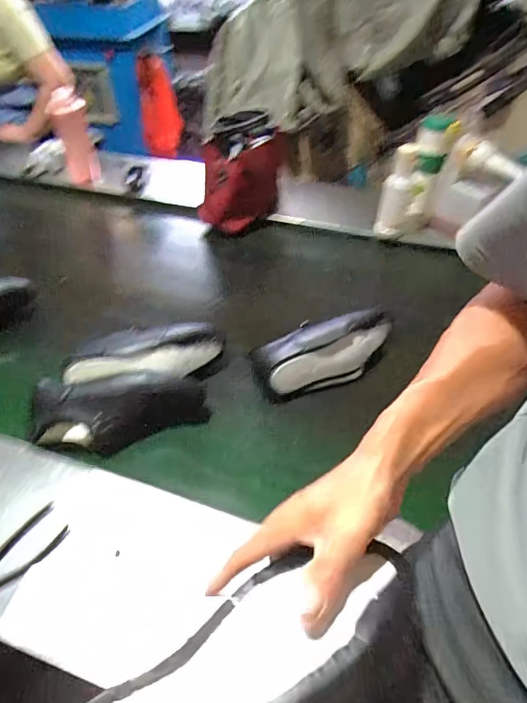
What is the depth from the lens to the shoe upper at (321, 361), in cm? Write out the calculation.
Edges: (251, 366), (392, 328)
True span across the line of sight: about 25.8 cm
Apparent span = sqrt((392 - 251)^2 + (366 - 328)^2) = 146 px
Focal length: about 450 px
Depth = focal length * true span / apparent span = 450 * 25.8 / 146 = 79.5 cm
